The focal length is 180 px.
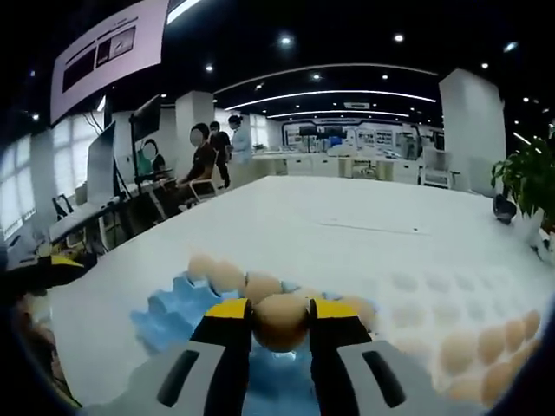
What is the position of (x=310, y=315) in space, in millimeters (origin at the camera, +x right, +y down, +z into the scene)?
(17, 59, 95)

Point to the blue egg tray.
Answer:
(169, 314)

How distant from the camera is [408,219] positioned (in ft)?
1.31

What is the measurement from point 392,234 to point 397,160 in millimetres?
2434

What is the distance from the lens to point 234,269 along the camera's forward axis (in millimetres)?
204

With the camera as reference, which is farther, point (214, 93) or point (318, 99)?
point (318, 99)

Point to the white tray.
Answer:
(451, 303)

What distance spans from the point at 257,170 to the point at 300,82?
284.1 cm

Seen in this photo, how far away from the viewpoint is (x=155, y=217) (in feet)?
5.60

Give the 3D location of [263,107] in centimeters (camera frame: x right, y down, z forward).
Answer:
(-57.8, -357.0, 535.2)

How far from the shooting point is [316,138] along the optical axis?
530.8 centimetres

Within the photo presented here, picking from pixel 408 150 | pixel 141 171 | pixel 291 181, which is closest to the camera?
pixel 291 181

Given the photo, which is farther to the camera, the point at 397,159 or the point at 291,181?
the point at 397,159

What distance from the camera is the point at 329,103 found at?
4.80 meters

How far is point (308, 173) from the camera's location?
8.685 feet

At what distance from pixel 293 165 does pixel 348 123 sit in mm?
3512

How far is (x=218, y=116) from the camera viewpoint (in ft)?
16.46

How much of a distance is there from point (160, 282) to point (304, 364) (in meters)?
0.26

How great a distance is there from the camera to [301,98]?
495.7 centimetres
